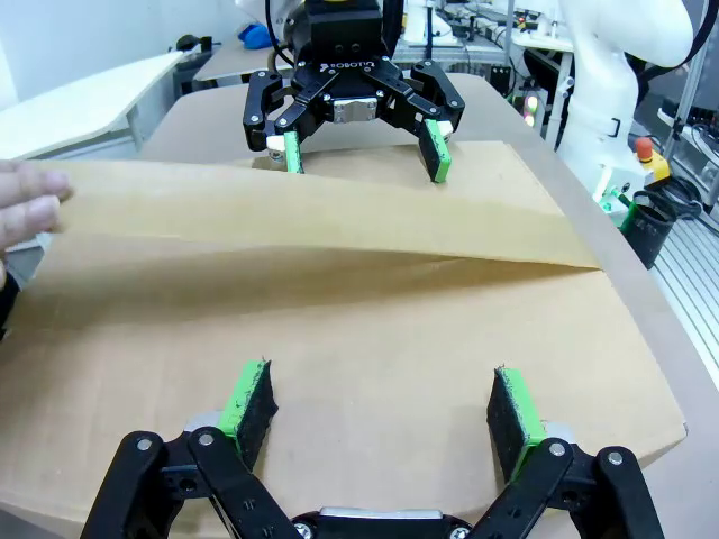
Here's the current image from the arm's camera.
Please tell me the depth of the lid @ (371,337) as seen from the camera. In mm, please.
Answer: approx. 164 mm
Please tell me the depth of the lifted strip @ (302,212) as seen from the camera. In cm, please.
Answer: approx. 18.5 cm
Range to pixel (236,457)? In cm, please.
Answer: approx. 8.7 cm
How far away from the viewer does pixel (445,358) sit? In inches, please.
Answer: approx. 6.1 in
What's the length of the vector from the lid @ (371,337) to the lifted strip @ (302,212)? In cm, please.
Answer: approx. 6.6 cm
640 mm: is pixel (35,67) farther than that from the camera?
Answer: yes
